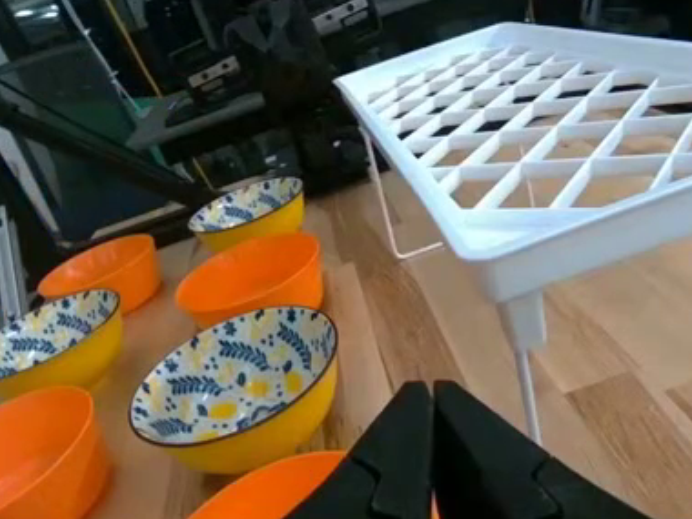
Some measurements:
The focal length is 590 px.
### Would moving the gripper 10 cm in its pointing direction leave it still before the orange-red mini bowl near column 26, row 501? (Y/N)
Y

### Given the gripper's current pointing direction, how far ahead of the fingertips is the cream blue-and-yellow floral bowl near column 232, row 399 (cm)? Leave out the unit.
24.0

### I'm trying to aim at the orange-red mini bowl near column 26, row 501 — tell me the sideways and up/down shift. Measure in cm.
left 19.7, down 14.9

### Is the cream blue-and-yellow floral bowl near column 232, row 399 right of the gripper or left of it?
left

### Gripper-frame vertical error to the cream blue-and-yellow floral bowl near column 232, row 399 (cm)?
down 13.7

